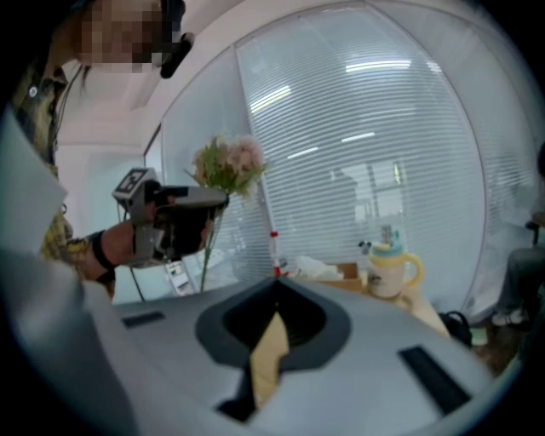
### Give a pixel on the flowers, and its distance along the optical axis in centimetres.
(228,166), 20 cm

### Give the 3D distance separating the point at (275,127) and the point at (357,167). A rough figure will do.
39 cm.

### What distance separates the point at (219,236) from the camera? A rough figure will do.
78 cm.

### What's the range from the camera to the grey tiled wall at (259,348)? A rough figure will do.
Not in frame.

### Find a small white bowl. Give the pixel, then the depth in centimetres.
Small white bowl not visible.

